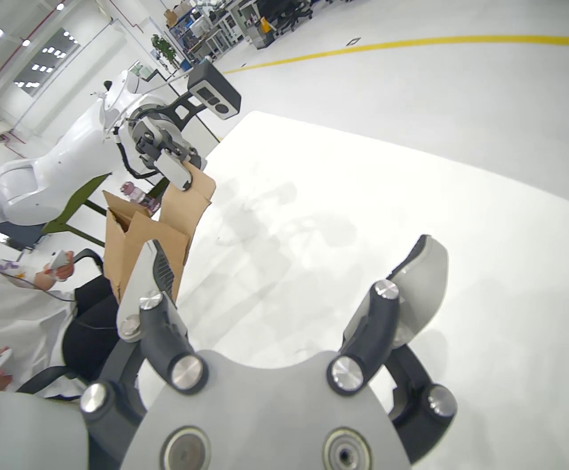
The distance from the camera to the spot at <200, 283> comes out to 403 mm.
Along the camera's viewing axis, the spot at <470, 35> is 1292 mm out.
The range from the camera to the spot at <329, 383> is 54 mm.
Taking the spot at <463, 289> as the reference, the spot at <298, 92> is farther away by 1829 mm.
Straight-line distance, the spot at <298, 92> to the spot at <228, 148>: 1745 mm.
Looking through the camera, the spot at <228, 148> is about 632 mm away.
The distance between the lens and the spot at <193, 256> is 459 mm.
